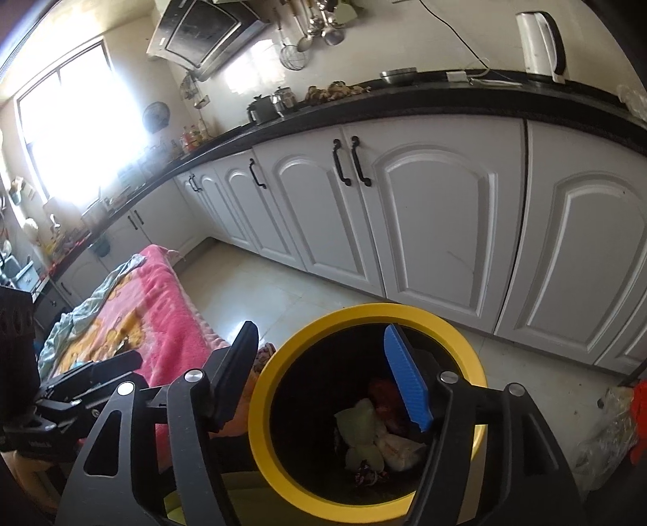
less depth (the scraps near (360, 421) vs the point at (263, 458)) ... the point at (263, 458)
less depth (the point at (288, 268) vs the point at (201, 406)) ... the point at (201, 406)
less depth (the point at (331, 417) vs the point at (132, 295)) ... the point at (331, 417)
less depth (the point at (345, 263) vs the point at (147, 244)) ... the point at (345, 263)
